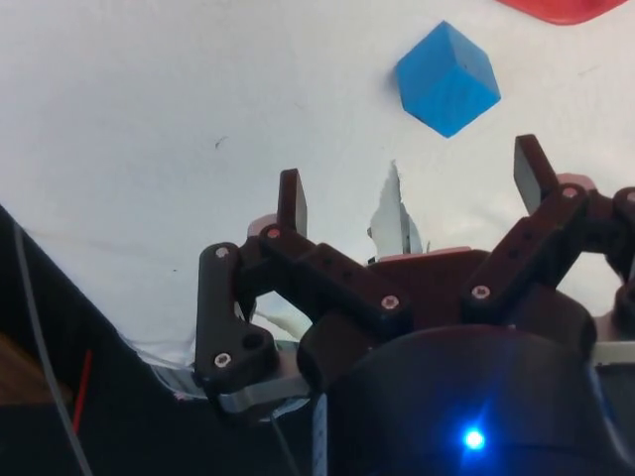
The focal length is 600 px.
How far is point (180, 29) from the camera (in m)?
0.430
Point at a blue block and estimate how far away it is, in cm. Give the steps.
Pixel: (448, 86)
Edge pixels: (413, 47), (478, 116)
Size in pixels = sqrt((478 - 413)^2 + (116 - 47)^2) = 95 px
Actual size ≈ 6.9 cm
Distance = focal length * actual size / size in pixels = 600 * 6.9 / 95 = 43.6 cm
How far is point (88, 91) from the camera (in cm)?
47.4
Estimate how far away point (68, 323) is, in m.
1.088
